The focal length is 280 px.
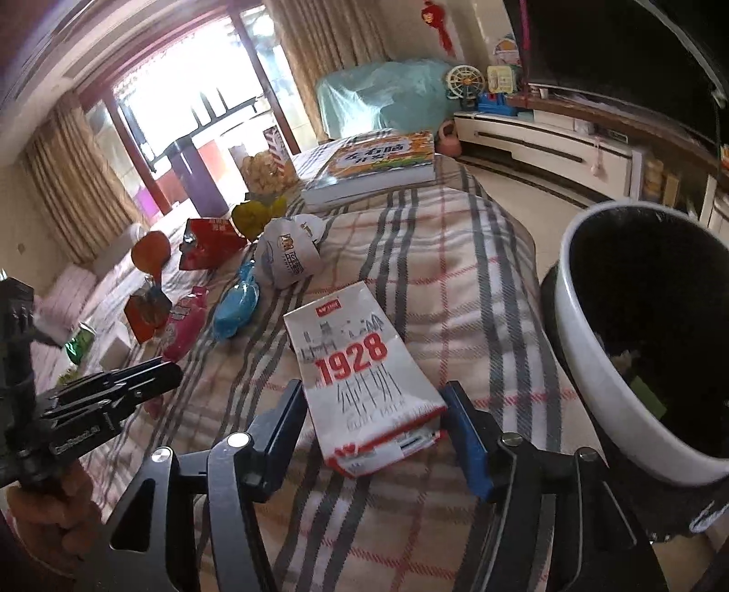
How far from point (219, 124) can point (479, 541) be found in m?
4.180

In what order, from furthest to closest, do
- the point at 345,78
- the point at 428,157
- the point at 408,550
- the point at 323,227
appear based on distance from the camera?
the point at 345,78
the point at 428,157
the point at 323,227
the point at 408,550

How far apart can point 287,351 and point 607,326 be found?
270mm

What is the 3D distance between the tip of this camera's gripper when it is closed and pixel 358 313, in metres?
0.037

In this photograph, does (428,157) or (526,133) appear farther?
(526,133)

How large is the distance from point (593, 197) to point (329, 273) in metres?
1.358

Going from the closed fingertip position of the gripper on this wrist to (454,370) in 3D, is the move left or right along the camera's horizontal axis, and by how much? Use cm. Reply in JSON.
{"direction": "right", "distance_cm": 4.0}

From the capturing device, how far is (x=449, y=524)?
0.082 meters

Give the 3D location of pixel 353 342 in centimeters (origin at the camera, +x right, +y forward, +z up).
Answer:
(-0.7, 12.4, -1.3)

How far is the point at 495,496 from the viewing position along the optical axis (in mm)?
60

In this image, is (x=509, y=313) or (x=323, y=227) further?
(x=323, y=227)

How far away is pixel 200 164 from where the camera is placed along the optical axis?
418 millimetres

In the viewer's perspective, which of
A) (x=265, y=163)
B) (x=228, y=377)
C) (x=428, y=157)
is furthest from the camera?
(x=265, y=163)

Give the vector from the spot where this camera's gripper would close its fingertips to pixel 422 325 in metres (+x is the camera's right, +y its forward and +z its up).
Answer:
(0.028, 0.025, 0.029)

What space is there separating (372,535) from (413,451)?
1.66 inches

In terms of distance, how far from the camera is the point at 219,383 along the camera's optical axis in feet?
0.575

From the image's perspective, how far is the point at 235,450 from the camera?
0.220 feet

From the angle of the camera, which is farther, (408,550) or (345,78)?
(345,78)

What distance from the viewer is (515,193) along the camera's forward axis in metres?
1.141

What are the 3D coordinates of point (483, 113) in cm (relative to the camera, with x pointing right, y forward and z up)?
(67.0, 124.6, 117.6)

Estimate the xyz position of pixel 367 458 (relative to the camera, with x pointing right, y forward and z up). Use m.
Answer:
(-0.001, 0.095, -0.055)

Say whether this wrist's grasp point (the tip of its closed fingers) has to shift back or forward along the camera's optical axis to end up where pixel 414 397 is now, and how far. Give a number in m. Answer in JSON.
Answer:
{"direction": "back", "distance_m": 0.031}

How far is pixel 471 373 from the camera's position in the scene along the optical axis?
0.405ft

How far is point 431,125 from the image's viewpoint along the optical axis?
1.446 meters

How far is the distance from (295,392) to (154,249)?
0.528 metres

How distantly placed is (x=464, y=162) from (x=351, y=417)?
182.5 cm

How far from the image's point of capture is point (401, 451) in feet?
0.322
